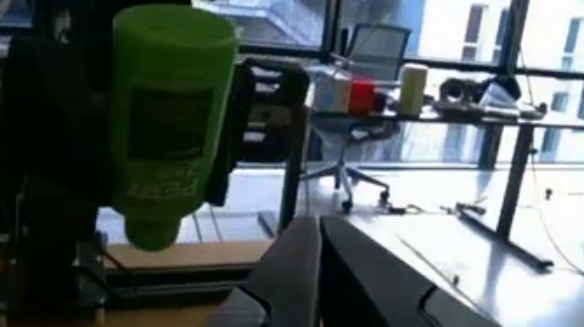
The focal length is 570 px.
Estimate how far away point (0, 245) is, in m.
0.79
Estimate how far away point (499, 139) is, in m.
4.22
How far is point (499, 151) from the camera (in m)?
4.28
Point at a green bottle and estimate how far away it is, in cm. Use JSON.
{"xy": [173, 41], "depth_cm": 16.9}
